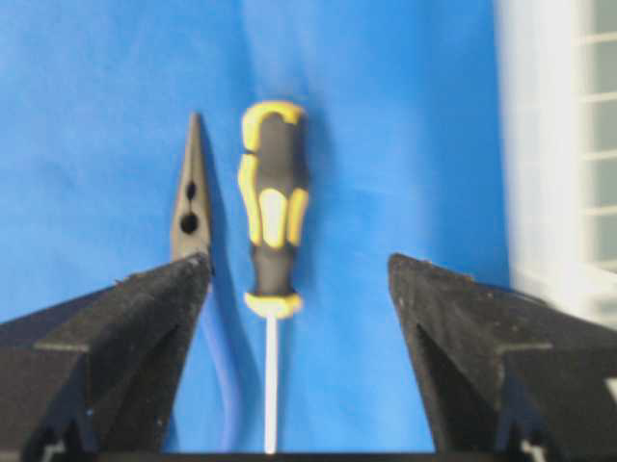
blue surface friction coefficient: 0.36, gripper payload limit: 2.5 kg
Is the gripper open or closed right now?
The gripper is open.

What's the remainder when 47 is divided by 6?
It's 5

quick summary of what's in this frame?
A screwdriver and a pair of pliers lie on a blue surface between two dark gripper fingers, with part of a white slotted object at the right edge.

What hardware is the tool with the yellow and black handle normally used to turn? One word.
Screws

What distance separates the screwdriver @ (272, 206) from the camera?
236 mm, roughly.

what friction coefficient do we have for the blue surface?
The blue surface's friction coefficient is 0.36.

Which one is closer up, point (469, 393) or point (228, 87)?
Point (469, 393).

